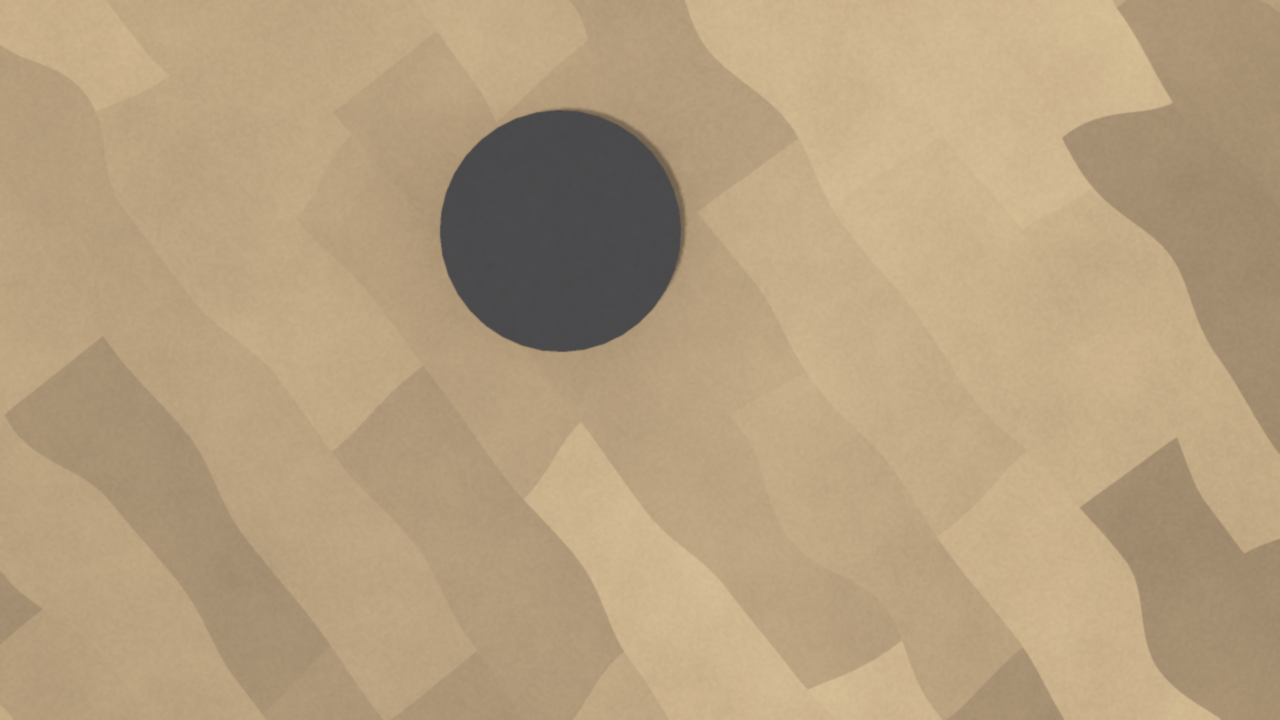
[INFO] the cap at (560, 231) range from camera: 28.8cm
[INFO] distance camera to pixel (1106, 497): 30.9cm
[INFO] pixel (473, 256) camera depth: 28.9cm
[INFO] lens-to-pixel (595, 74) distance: 30.4cm
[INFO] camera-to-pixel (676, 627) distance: 31.1cm
